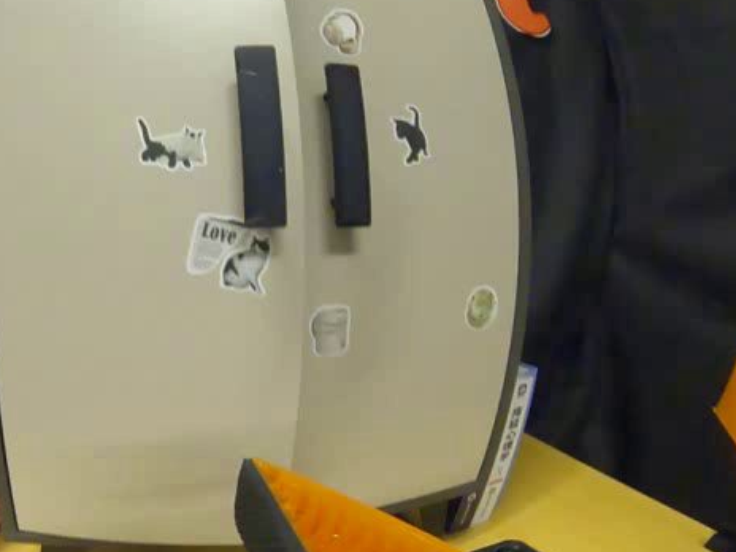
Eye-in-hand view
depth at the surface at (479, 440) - 0.571 m.
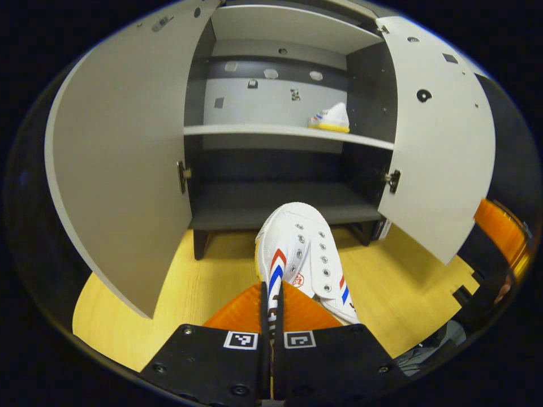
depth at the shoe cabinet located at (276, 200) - 0.427 m.
